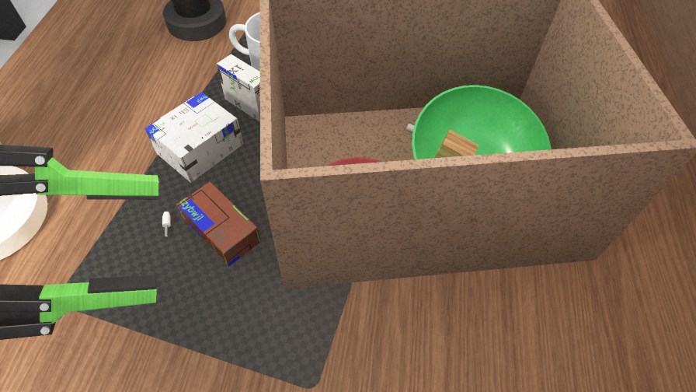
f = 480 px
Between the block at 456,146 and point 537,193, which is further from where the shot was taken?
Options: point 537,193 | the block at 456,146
the block at 456,146
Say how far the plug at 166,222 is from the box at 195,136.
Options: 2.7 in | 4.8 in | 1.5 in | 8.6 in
4.8 in
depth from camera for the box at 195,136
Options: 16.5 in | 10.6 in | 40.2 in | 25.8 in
25.8 in
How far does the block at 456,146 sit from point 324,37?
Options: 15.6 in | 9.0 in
9.0 in
